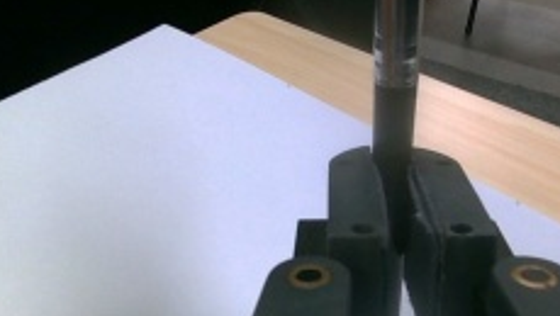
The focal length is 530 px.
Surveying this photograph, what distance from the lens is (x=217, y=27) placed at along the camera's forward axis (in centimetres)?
56.5

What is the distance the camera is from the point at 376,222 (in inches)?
3.13

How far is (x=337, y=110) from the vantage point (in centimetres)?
37.8

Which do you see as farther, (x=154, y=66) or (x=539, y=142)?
(x=154, y=66)

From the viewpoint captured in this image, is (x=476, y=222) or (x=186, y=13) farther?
(x=186, y=13)

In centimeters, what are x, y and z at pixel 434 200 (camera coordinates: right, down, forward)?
(2.6, 0.7, 8.5)

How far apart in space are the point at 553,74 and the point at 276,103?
134.0 cm

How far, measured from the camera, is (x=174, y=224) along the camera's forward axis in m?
0.321

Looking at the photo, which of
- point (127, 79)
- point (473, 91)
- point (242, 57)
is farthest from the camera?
point (473, 91)

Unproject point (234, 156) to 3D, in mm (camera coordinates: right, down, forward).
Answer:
(-29, -1, 360)

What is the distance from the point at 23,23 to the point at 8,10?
24 mm

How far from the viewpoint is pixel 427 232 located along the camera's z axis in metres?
0.081

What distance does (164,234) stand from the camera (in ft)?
1.036

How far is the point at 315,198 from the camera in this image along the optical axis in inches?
12.42

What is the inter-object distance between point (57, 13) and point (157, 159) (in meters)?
0.529

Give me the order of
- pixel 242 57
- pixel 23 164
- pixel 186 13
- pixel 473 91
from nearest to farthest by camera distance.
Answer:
pixel 23 164, pixel 242 57, pixel 186 13, pixel 473 91

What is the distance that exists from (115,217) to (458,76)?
1389 mm

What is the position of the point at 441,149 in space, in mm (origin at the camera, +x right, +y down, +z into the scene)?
(113, -6, 358)

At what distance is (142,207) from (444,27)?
5.391ft

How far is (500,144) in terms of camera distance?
0.352 meters

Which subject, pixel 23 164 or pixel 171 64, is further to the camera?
pixel 171 64

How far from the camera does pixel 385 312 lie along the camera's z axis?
8.0 centimetres

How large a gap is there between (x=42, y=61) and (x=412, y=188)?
2.690 ft
